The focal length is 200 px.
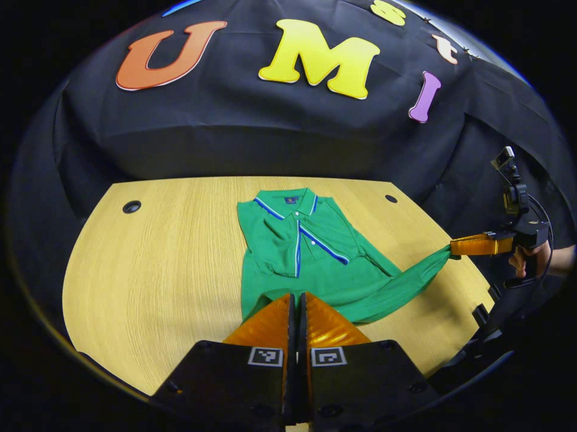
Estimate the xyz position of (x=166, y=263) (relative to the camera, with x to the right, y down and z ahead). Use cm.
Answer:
(-20.6, 8.8, 26.6)

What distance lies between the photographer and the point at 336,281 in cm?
29.6

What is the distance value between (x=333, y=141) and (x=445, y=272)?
0.535 m

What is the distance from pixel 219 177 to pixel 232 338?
514 mm

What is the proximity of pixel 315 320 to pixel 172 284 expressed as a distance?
24.3 centimetres

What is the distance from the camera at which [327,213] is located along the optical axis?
446 millimetres

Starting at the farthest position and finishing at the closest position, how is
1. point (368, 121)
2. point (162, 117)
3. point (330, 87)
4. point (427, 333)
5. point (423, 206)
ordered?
point (423, 206)
point (368, 121)
point (330, 87)
point (162, 117)
point (427, 333)

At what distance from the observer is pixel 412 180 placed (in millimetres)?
749

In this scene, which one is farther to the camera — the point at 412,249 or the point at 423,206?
the point at 423,206

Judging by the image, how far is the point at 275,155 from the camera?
548 mm

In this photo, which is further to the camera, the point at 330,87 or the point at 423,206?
the point at 423,206

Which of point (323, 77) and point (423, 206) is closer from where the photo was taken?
point (323, 77)

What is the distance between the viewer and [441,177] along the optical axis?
0.725 meters

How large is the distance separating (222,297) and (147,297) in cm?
12.4

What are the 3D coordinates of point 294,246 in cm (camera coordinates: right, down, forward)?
(1.0, 6.3, 33.8)

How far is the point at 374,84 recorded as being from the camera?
430 mm

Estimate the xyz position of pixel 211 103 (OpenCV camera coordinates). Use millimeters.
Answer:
(-203, -329, 387)

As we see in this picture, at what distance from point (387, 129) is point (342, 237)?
0.492m

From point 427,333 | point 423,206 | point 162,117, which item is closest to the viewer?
point 427,333

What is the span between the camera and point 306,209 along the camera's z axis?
1.455 feet

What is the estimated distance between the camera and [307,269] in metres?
0.309

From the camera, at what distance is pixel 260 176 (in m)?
0.585

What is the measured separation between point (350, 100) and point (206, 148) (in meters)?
0.452
